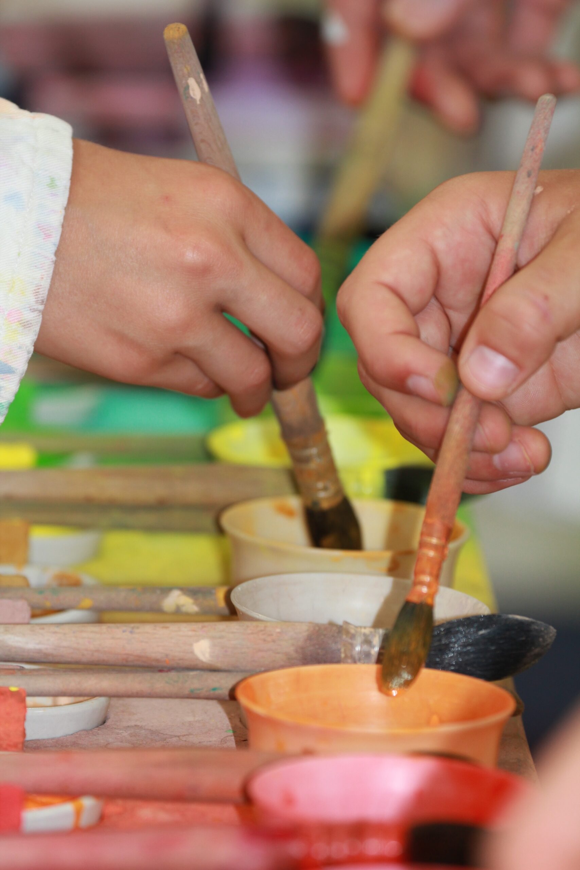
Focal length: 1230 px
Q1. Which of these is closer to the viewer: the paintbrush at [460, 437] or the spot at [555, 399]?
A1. paintbrush at [460, 437]

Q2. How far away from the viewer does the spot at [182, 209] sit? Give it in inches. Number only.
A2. 15.0

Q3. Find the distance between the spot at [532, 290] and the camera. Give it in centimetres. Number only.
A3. 32.9

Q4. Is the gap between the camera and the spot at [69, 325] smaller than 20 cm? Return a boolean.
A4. False

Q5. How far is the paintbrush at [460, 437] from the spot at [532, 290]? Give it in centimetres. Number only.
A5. 4.5

